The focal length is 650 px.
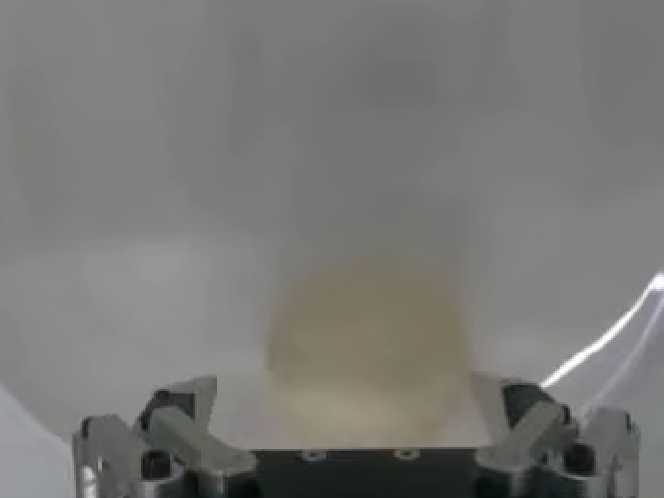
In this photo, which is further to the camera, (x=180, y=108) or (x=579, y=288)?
(x=579, y=288)

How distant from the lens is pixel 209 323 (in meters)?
0.255

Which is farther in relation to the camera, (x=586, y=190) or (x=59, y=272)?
(x=586, y=190)

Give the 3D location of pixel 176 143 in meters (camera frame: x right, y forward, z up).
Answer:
(-0.060, 0.245, 0.041)

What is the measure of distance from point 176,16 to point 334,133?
0.074m

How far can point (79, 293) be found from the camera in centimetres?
24.5

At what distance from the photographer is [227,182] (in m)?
0.251

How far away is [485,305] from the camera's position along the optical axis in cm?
27.2

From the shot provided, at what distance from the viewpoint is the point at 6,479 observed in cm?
24.8

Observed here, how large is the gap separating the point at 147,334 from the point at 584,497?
0.168 m

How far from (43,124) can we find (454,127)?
0.159m

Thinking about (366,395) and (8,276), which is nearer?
(8,276)

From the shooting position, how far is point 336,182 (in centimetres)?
25.7

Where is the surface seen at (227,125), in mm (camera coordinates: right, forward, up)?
(-41, 248, 48)

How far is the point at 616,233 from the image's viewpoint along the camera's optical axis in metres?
0.278

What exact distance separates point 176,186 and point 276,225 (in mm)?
42

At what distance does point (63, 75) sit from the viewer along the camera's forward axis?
0.768 ft

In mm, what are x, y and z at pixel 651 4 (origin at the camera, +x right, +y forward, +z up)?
(130, 263, 100)

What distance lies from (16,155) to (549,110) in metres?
0.211

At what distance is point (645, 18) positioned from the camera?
0.265 m
